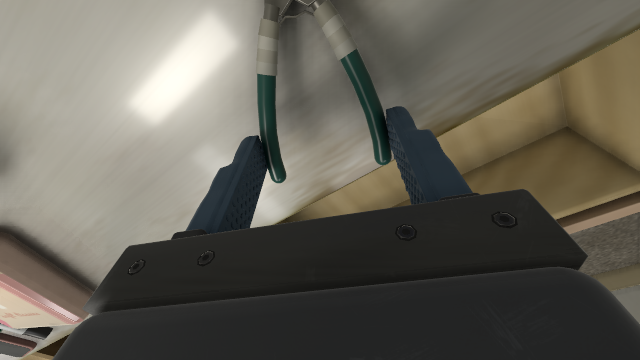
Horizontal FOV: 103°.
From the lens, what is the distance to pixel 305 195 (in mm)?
217

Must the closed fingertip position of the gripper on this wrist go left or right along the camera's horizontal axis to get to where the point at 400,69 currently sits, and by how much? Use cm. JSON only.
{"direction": "right", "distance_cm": 4.6}

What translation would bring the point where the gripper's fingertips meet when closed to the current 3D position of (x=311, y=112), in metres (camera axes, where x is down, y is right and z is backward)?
(-0.020, -0.008, -0.019)

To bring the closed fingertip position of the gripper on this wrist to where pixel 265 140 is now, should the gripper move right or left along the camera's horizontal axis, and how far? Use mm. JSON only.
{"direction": "left", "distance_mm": 33}

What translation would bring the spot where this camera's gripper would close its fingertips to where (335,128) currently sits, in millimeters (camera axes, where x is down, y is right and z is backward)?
(-10, 9, -26)

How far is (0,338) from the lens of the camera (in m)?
0.412

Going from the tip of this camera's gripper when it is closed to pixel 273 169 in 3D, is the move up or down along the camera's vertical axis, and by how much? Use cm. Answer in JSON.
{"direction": "down", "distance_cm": 1.9}

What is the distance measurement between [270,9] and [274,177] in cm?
8.6

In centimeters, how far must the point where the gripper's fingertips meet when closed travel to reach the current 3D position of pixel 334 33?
5.3

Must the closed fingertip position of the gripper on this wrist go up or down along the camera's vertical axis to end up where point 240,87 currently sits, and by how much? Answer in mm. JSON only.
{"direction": "up", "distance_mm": 33}

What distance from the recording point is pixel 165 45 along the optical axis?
0.480 ft

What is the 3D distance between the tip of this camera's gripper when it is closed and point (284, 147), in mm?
46

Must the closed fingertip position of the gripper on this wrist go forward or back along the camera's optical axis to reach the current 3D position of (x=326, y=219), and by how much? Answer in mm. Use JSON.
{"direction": "back", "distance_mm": 83}

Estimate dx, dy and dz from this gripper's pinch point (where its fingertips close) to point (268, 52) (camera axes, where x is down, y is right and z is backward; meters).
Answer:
(-0.038, -0.027, 0.024)

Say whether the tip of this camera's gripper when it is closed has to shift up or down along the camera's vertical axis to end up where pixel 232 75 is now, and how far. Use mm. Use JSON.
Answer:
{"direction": "up", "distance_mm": 38}

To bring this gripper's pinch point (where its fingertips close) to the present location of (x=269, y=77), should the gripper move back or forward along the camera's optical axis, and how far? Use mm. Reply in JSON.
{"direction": "back", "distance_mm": 19}

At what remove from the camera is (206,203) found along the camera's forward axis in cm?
10.7

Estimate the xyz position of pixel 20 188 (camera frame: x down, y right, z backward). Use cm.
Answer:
(0.7, -25.4, -21.8)
